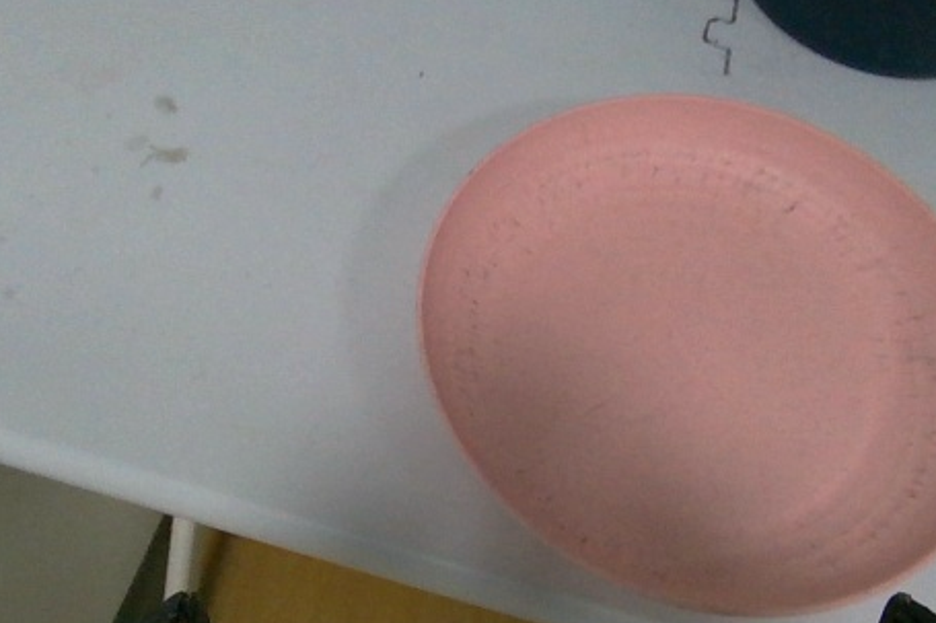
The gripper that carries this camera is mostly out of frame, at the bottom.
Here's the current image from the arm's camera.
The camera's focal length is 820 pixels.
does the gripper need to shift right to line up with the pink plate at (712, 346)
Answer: Yes
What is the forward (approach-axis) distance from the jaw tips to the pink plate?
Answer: 9 inches
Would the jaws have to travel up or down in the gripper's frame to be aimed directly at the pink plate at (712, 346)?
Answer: Down
